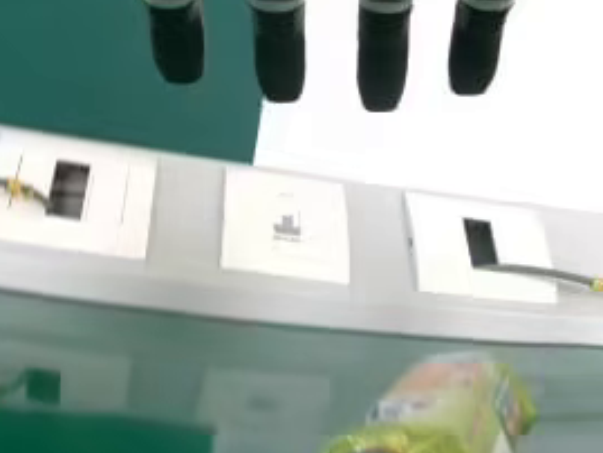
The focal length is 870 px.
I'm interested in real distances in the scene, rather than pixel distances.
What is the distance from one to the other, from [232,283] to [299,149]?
0.123 m

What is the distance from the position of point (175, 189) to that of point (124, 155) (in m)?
0.038

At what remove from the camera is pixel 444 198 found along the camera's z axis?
59.5 cm

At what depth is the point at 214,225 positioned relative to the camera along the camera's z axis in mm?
521

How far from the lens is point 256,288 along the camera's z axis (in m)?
0.508

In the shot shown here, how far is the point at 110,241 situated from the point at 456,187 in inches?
10.13

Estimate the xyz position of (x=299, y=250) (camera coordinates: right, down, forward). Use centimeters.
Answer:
(-0.1, 1.4, 53.2)

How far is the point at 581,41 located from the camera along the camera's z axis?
2.093 feet

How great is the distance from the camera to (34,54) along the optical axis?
529 mm

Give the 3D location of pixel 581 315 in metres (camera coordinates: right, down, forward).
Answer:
(0.189, 0.064, 0.572)

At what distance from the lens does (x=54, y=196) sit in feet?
1.607

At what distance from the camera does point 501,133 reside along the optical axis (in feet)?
2.055

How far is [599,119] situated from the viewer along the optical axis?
64.7cm

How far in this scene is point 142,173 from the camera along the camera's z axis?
51.9cm

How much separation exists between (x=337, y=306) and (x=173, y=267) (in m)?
0.101

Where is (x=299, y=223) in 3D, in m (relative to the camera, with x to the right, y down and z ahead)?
(-0.001, -0.002, 0.544)
